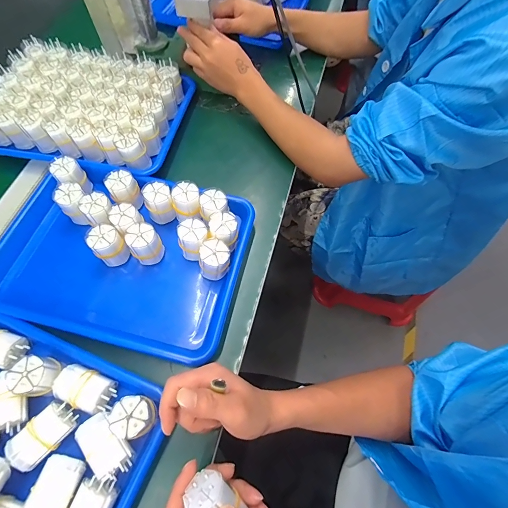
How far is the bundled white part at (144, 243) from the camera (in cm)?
43.2
